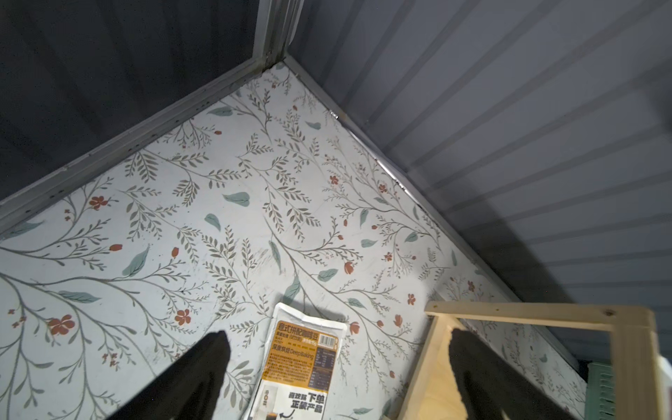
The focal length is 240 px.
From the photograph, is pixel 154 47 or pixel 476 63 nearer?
pixel 154 47

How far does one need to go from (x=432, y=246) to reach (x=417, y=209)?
0.219 ft

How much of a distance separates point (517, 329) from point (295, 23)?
2.129ft

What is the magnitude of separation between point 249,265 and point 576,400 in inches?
26.76

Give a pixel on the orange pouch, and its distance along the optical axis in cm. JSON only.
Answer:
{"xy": [302, 367], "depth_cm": 26.3}

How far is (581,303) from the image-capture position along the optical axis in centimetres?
43.7

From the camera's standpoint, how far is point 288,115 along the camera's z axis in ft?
1.203

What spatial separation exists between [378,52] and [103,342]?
0.446 m

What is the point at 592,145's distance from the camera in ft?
0.922

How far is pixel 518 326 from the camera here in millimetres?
457

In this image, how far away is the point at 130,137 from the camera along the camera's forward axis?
300mm

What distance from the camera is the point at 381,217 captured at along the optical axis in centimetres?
38.8

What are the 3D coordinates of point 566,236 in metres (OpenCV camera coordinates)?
(0.365, 0.040, 0.373)

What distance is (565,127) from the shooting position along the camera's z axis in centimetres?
28.4

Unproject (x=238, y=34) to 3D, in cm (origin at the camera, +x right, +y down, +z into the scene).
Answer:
(-13.8, -23.2, 33.4)

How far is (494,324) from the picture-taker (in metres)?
0.429

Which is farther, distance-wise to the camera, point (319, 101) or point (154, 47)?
point (319, 101)

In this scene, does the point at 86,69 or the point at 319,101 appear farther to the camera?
the point at 319,101
